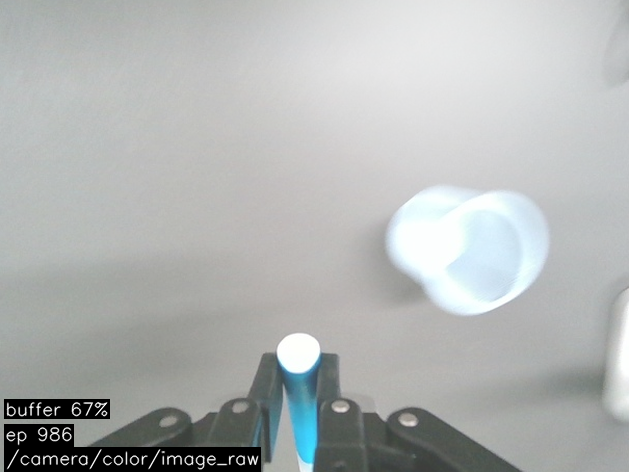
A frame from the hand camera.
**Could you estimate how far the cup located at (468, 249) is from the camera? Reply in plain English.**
From where the picture was taken, the cup located at (468, 249) is about 382 millimetres away.

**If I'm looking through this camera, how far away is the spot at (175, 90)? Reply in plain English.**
Looking through the camera, the spot at (175, 90) is about 333 millimetres away.

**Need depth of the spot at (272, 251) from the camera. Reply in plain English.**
Relative to the camera, the spot at (272, 251) sits at a depth of 373 millimetres.

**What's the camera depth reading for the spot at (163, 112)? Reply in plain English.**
The spot at (163, 112) is at a depth of 335 millimetres.

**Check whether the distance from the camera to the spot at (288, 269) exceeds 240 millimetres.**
yes

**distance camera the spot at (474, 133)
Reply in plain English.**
The spot at (474, 133) has a depth from the camera of 380 millimetres.

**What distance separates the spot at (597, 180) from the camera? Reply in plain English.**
The spot at (597, 180) is at a depth of 410 millimetres.

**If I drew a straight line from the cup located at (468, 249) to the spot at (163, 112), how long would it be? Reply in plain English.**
From the cup located at (468, 249) to the spot at (163, 112) it is 300 millimetres.

